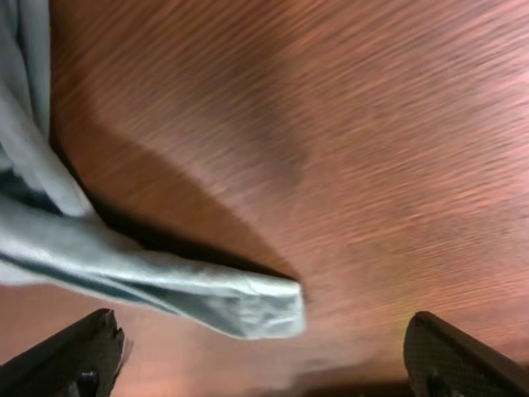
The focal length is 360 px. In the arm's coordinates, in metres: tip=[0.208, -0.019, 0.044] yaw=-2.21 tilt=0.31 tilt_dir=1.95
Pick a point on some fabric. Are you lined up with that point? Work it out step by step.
Fabric: pixel (9, 229)
Where the gripper would land: (287, 196)
Gap right in the picture ≈ -0.122 m
Gap up in the picture ≈ -0.026 m
Picture right, in the arm's axes = (cos(yaw), sin(yaw)) = (cos(-2.21), sin(-2.21)) = (-0.597, -0.803)
Picture up, in the arm's axes = (-sin(yaw), cos(yaw)) = (0.803, -0.597)
Move = gap right × picture right + gap up × picture up = -0.122 × (-0.597, -0.803) + (-0.026) × (0.803, -0.597) = (0.052, 0.113) m
Target = tip + move = (0.208, -0.019) + (0.052, 0.113) = (0.260, 0.094) m
Length of the move = √(0.052² + 0.113²) = 0.124 m
Lined up (within 0.02 m)? 0.124 ≥ 0.02, so no
